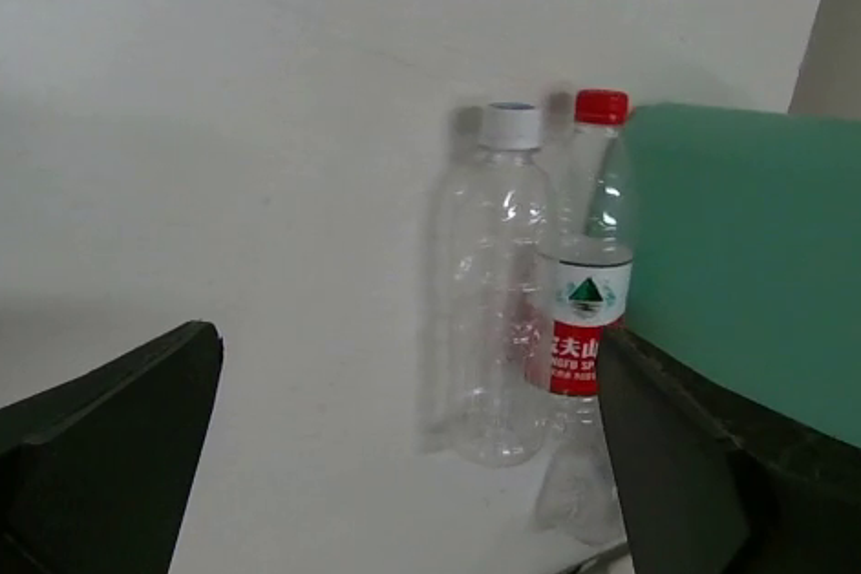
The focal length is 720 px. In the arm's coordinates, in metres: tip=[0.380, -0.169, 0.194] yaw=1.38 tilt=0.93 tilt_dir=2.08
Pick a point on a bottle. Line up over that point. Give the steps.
Bottle: pixel (501, 223)
Spot straight below the gripper: (75, 190)
Offset right in the picture ≈ 0.246 m
Offset up in the picture ≈ -0.065 m
Picture right, in the arm's axes = (cos(yaw), sin(yaw)) = (cos(1.38), sin(1.38)) = (0.190, 0.982)
Picture up, in the arm's axes = (-sin(yaw), cos(yaw)) = (-0.982, 0.190)
Move = offset right * picture right + offset up * picture up = 0.246 * (0.190, 0.982) + (-0.065) * (-0.982, 0.190) = (0.111, 0.229) m
New position = tip + move = (0.380, -0.169) + (0.111, 0.229) = (0.491, 0.060) m
Distance to move = sqrt(0.111^2 + 0.229^2) = 0.254 m
Lined up already (within 0.02 m)? 0.254 >= 0.02, so no
